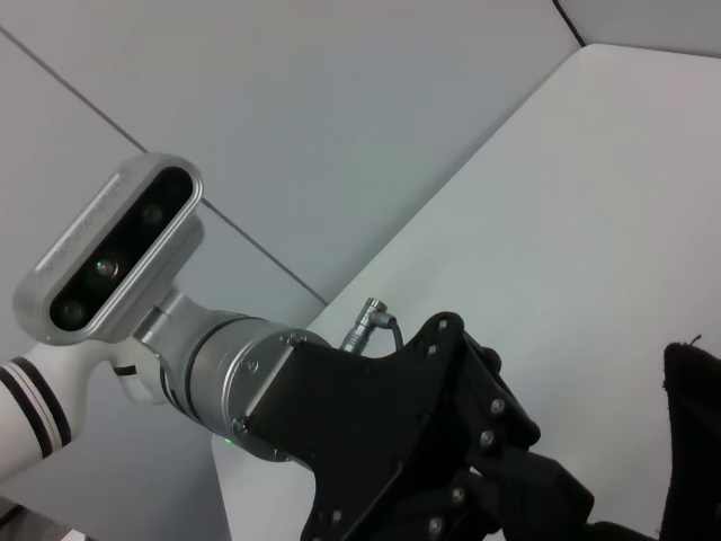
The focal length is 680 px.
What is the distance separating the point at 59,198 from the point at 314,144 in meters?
0.219

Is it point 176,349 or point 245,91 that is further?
point 245,91

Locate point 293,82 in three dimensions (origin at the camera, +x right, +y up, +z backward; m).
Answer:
(-0.064, 0.164, -0.591)

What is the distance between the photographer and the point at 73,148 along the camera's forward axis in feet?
1.814

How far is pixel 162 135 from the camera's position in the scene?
1.863 ft

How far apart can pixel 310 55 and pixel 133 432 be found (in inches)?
16.38

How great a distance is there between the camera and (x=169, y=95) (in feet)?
1.839

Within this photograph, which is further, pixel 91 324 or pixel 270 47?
pixel 270 47

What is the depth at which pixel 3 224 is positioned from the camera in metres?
0.560

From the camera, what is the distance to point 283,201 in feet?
2.074

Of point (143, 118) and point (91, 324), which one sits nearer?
point (91, 324)

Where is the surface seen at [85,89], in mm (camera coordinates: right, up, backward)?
(-220, 142, -536)

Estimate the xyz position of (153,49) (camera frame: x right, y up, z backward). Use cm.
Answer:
(-16.8, 17.6, -54.1)

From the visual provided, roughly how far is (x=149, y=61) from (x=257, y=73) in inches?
3.40

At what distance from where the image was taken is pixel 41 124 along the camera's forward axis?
1.768 ft

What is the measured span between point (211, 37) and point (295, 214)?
0.171 metres

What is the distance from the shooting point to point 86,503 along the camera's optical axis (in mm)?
715

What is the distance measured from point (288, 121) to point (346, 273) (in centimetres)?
16.5

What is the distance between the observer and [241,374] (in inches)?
8.12

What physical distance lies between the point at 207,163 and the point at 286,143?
0.234ft

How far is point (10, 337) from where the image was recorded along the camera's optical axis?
0.598 m
